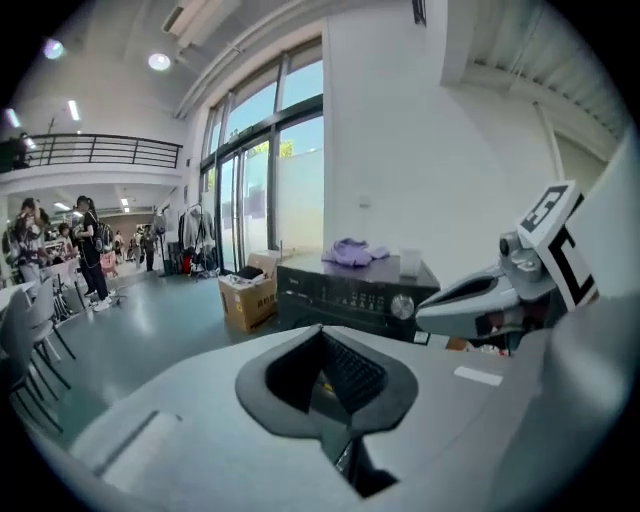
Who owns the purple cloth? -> I can't tell from the photo who owns it.
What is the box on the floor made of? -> Cardboard
Relative to the camera, is the cardboard box at (248,297) nearer than the round knob at (402,306)? (Y/N) -> N
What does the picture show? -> A wide-angle view of a bright, white-walled room with a black appliance with a purple cloth on it, a box, tall windows, chairs and people in the background, seen past robot gripper parts.
